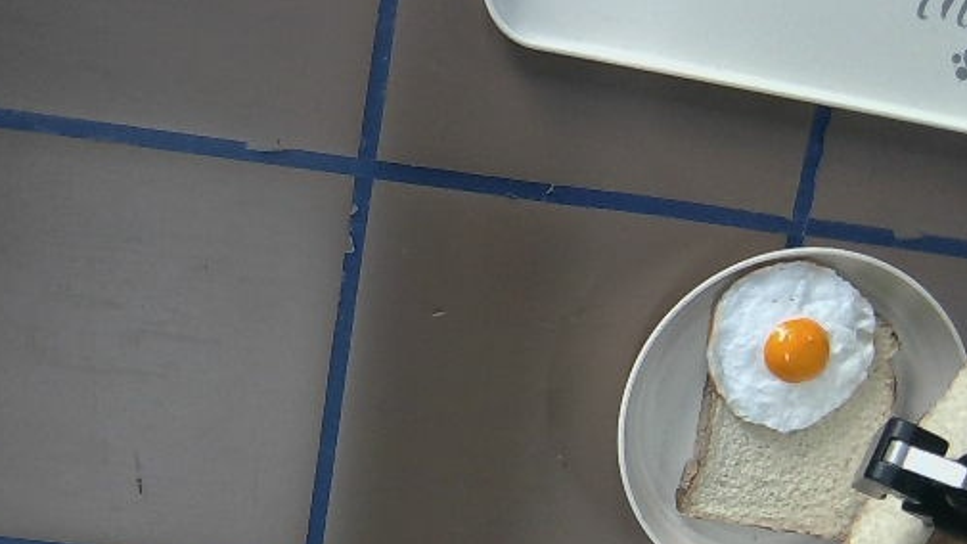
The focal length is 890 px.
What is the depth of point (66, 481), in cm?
50.5
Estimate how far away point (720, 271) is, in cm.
49.1
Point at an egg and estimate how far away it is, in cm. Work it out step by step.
Pixel: (789, 343)
Edges: (764, 423), (817, 265)
Span in the image = sqrt((817 - 764)**2 + (423 - 265)**2) = 167 px
Physical span ~ 8.9 cm
Depth = focal length * physical span / span in the image = 890 * 8.9 / 167 = 47.4 cm
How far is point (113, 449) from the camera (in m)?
0.502
